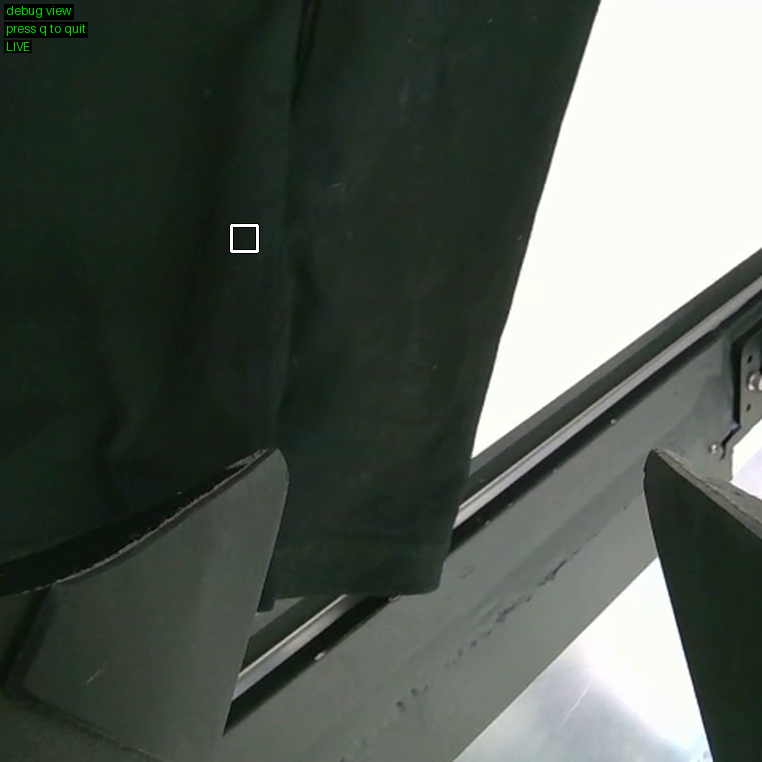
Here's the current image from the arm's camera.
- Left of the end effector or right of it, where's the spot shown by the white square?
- Left
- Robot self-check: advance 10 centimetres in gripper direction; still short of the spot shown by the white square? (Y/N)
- N
